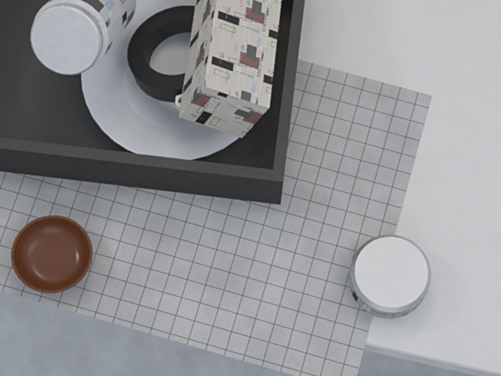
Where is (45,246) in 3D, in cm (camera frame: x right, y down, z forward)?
(-22.0, 6.3, 152.5)

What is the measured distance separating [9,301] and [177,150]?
0.865m

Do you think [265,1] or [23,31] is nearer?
[265,1]

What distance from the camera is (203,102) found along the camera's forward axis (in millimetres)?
1443

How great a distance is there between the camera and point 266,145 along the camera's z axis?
1.569 metres

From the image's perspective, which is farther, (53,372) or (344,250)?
(53,372)

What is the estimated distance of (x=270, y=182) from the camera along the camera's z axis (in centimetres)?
148.7

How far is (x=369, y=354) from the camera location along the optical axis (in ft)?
7.551

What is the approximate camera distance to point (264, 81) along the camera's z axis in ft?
4.766

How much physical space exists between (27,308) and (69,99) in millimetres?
807

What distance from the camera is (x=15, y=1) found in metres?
1.622

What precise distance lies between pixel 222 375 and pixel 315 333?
31.69 inches

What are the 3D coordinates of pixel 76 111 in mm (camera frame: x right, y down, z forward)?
(-193, -85, 1578)

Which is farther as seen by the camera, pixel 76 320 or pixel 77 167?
pixel 76 320

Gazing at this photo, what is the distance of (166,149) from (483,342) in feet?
1.305

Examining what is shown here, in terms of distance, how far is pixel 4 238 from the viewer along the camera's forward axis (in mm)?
1532

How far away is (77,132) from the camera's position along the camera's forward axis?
1570 mm

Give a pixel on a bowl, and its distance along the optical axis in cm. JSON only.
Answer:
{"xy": [52, 254], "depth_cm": 152.3}
